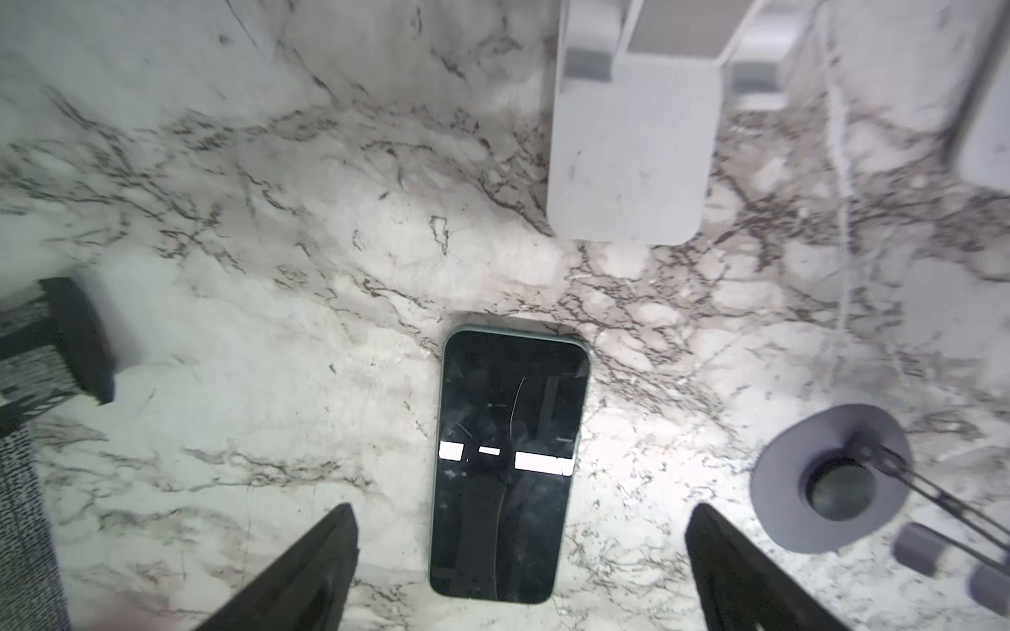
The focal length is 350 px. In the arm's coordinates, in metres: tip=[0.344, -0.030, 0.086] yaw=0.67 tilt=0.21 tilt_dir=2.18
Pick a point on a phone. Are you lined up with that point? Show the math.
Phone: pixel (513, 377)
Where the gripper would land: (514, 391)
Gap right in the picture ≈ -0.001 m
Gap up in the picture ≈ 0.006 m
Picture right, in the arm's axes = (cos(yaw), sin(yaw)) = (cos(0.67), sin(0.67)) = (0.784, 0.621)
Picture up, in the arm's axes = (-sin(yaw), cos(yaw)) = (-0.621, 0.784)
Move = gap right × picture right + gap up × picture up = -0.001 × (0.784, 0.621) + 0.006 × (-0.621, 0.784) = (-0.005, 0.004) m
New position = tip + move = (0.344, -0.030) + (-0.005, 0.004) = (0.339, -0.026) m
Distance to move = √((-0.005)² + 0.004²) = 0.006 m
Lined up (within 0.02 m)? 0.006 < 0.02, so yes
